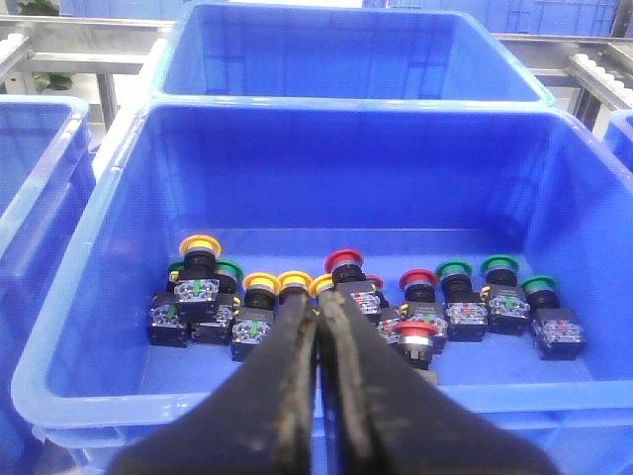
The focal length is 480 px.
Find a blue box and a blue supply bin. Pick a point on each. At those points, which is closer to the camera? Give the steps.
Blue box: pixel (267, 53), depth: about 76.4 cm
Blue supply bin: pixel (46, 185), depth: about 36.7 cm
Comparison: 36.7 < 76.4
Answer: blue supply bin
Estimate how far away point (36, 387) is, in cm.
23.6
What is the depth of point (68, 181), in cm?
40.2
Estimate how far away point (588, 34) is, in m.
1.519
